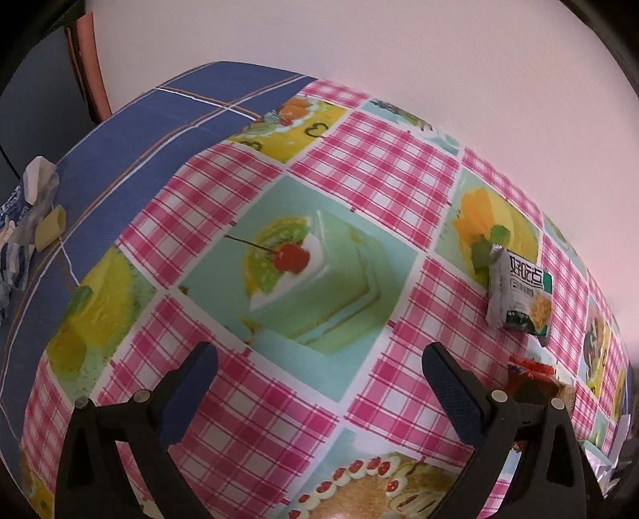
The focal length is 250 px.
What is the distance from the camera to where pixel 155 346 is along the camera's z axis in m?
0.113

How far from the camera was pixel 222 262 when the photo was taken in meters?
0.140

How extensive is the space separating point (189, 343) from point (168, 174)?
0.460 feet

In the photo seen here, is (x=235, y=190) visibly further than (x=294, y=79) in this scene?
No

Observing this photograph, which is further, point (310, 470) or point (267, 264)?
point (267, 264)

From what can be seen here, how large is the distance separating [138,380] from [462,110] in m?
0.369

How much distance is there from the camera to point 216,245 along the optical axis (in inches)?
5.66

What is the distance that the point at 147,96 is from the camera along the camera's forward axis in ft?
0.748

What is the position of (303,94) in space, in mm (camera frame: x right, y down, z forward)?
(-17, -209, 229)

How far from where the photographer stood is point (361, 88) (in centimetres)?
24.1

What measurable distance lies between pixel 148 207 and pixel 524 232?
338 millimetres

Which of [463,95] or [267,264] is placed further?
[463,95]

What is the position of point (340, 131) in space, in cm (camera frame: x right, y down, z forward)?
(2.1, -13.5, 20.4)

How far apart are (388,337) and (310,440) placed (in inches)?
2.85

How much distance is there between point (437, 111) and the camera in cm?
21.2

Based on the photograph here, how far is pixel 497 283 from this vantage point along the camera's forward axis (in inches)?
5.58

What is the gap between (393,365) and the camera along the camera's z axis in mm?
128
